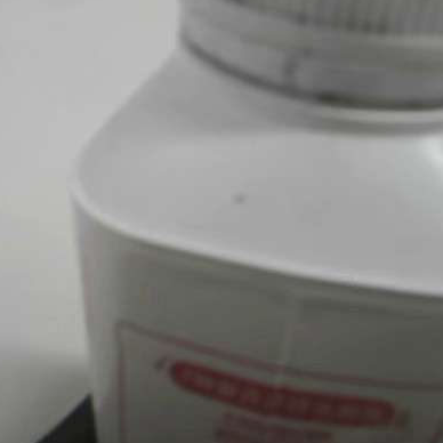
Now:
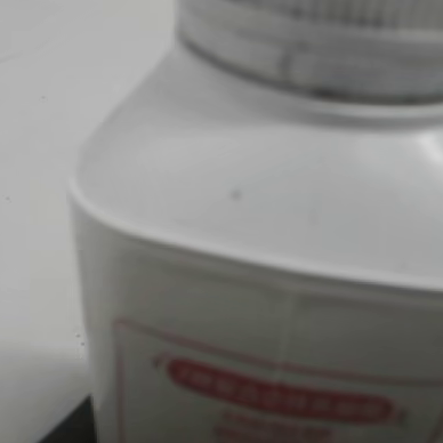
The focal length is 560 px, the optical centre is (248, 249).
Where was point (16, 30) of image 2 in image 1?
out of view
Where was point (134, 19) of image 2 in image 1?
out of view
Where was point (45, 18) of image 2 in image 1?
out of view
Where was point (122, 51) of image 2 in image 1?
out of view
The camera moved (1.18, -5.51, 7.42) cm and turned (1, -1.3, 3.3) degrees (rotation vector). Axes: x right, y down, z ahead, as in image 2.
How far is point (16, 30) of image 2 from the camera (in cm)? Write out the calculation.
In image 1: out of view, so can't triangulate
Depth by eye ≈ 32.6 cm
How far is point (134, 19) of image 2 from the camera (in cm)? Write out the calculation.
In image 1: out of view, so can't triangulate
Depth by eye ≈ 36.1 cm
